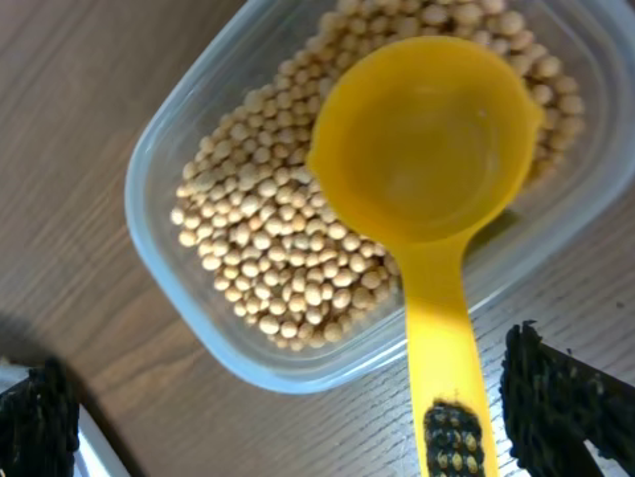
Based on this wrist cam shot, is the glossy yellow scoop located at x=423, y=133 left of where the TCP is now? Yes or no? No.
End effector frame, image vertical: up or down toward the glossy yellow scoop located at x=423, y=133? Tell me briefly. Up in the wrist-cam view.
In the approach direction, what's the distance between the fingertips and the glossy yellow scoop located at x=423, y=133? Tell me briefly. Something like 7.2 cm.
